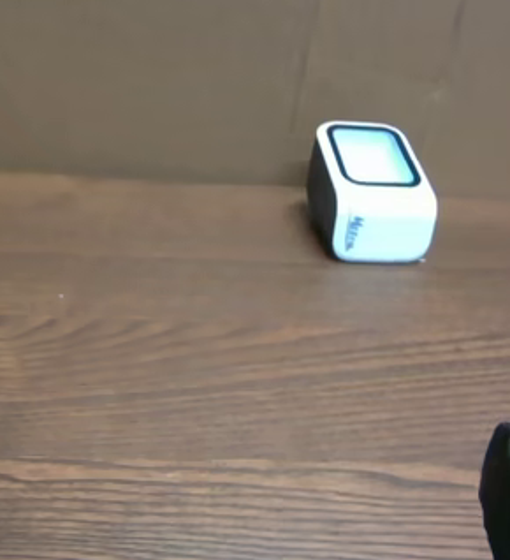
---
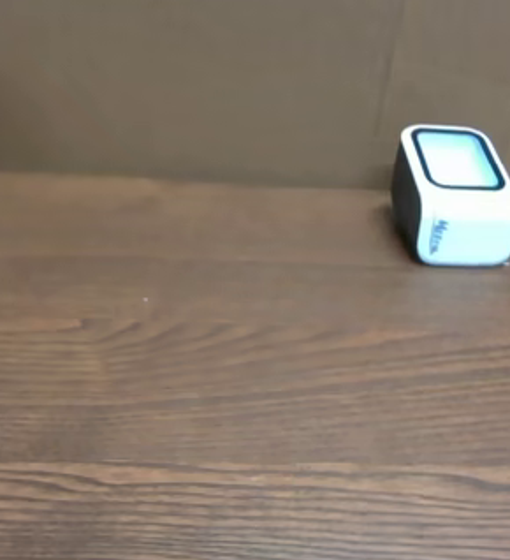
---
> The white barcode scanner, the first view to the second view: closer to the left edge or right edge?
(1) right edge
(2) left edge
1
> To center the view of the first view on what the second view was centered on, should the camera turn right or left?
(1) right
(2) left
2
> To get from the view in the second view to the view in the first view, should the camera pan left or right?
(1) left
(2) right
2
